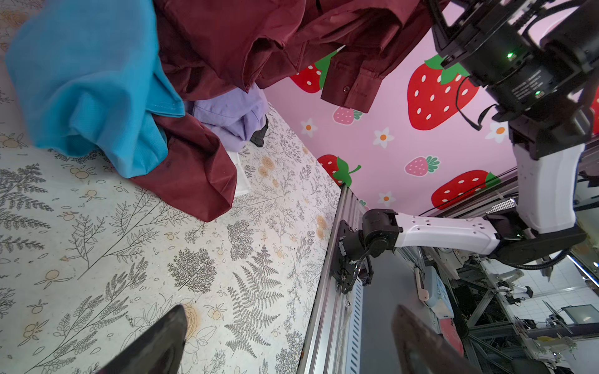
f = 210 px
The range offset of pixel (368, 345) beyond pixel (90, 221) is 8.4 inches.
Behind pixel (346, 321), at a greater camera distance, sits pixel (373, 110), by 8.4 inches.
Pixel (373, 110) and pixel (229, 236) are 21.9 inches apart.
